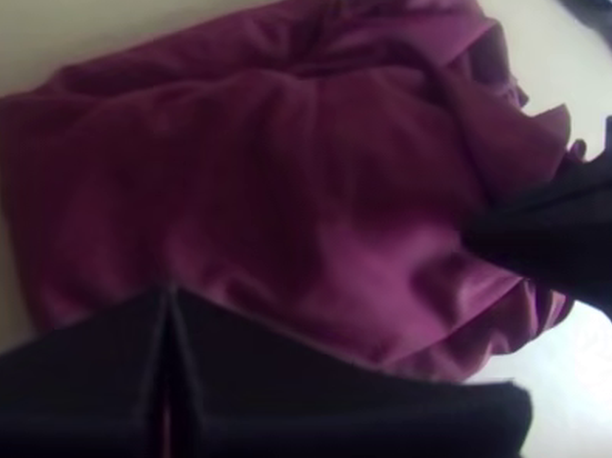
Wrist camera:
Which has the larger depth value, pixel (380, 451) or pixel (575, 10)?
pixel (575, 10)
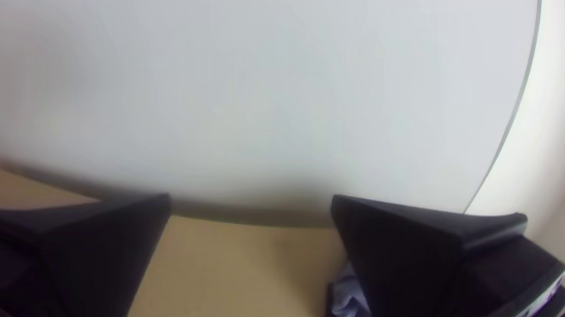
Which has the larger depth value, pixel (318, 79) or pixel (469, 192)?
pixel (469, 192)
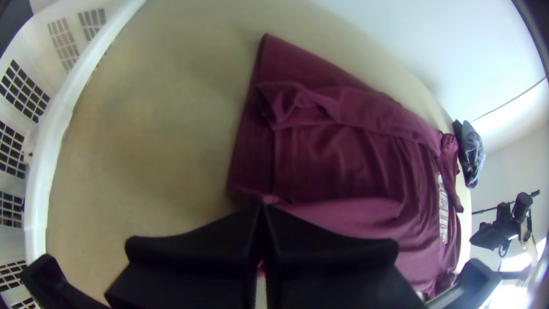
Which has the larger depth value, pixel (423, 159) or pixel (135, 139)?
pixel (423, 159)
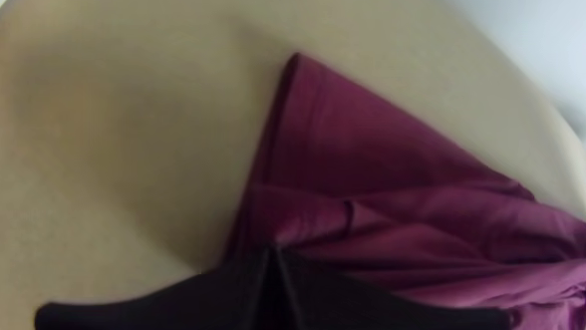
Which has the larger depth value, pixel (130, 203) or pixel (332, 118)?
pixel (332, 118)
